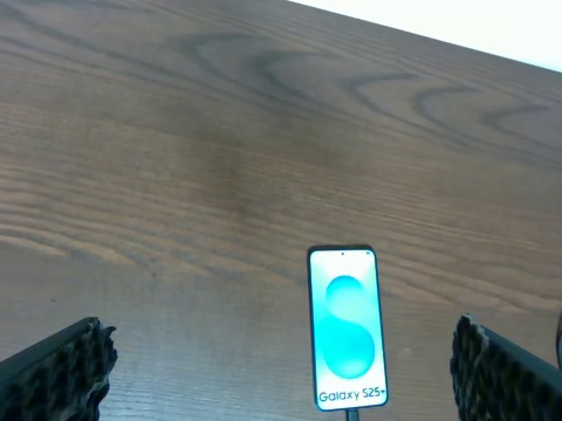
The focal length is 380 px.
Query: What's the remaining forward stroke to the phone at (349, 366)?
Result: Around 20.1 centimeters to go.
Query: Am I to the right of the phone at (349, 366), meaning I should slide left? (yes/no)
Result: no
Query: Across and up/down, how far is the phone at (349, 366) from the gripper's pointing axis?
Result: Move the gripper 6.3 centimeters right and 23.5 centimeters down.
